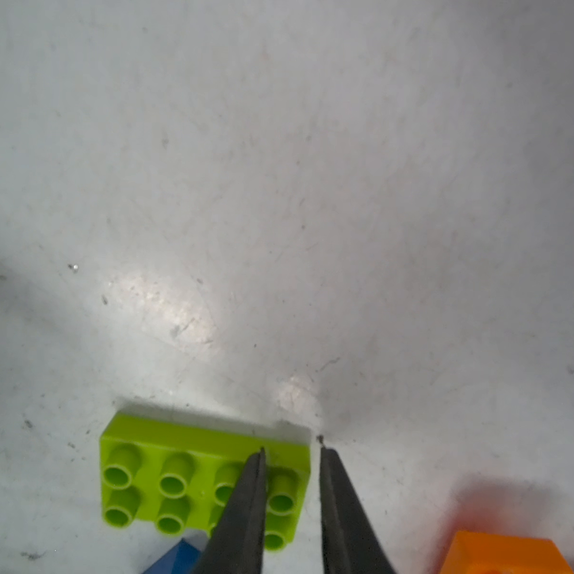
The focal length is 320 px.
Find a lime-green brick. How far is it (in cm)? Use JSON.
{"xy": [169, 467], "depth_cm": 9.4}
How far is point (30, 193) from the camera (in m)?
0.079
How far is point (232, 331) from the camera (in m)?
0.092
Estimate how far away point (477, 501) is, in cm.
11.2
